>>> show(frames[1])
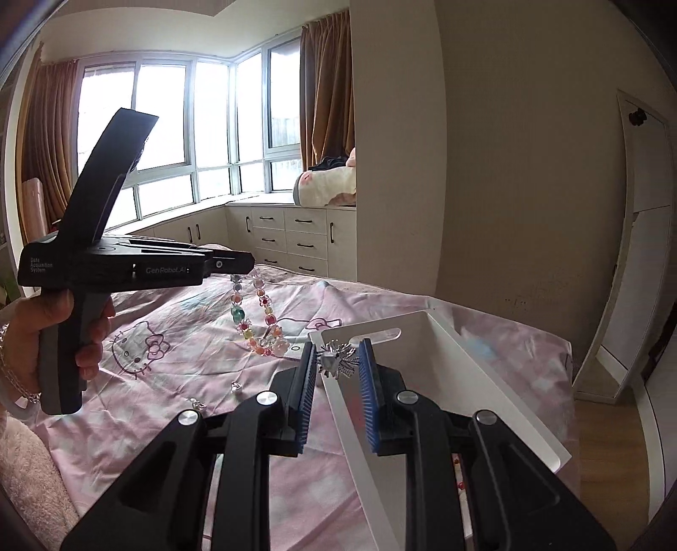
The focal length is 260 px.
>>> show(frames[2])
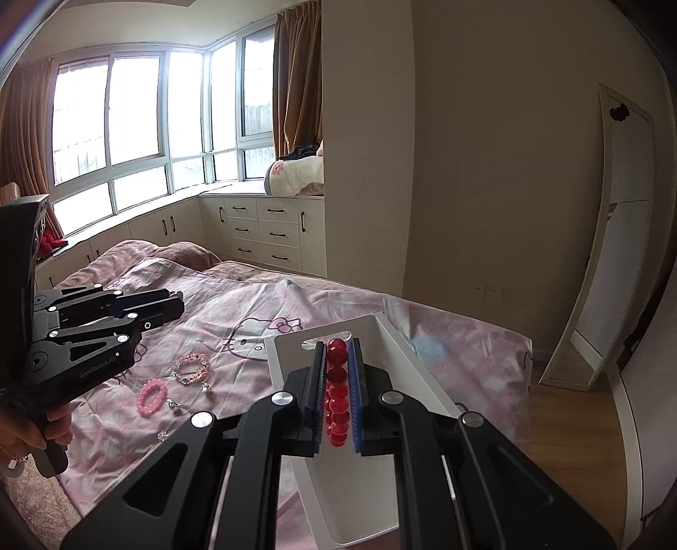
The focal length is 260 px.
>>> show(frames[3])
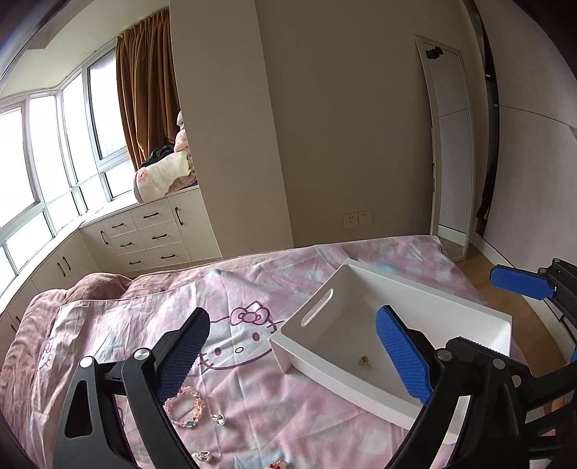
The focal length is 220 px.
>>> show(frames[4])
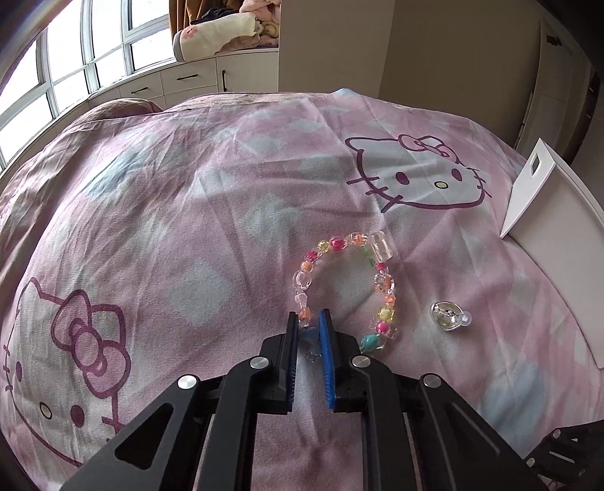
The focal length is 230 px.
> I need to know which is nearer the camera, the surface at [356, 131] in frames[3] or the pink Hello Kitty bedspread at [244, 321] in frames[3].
Closer: the pink Hello Kitty bedspread at [244, 321] in frames[3]
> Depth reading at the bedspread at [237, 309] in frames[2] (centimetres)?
57.6 cm.
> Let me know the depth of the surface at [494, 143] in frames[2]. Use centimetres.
76.0 cm.
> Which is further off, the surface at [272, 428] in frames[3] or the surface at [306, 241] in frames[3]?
The surface at [306, 241] in frames[3] is further.
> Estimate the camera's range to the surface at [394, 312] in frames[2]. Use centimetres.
Roughly 52.6 cm.
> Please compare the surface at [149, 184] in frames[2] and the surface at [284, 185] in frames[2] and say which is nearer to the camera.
Closer: the surface at [284, 185] in frames[2]
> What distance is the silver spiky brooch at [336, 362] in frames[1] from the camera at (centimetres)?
It's 12.3 cm away.
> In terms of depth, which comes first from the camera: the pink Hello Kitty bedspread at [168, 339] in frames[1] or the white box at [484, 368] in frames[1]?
The nearer one is the white box.
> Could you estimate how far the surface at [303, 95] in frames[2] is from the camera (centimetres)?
Close to 156.1 cm.
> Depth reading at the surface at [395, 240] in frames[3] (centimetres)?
It's 52.1 cm away.
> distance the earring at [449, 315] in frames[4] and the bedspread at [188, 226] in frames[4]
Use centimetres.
Straight line: 18.7 cm.
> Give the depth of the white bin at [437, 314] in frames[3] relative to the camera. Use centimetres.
25.9 cm or so.
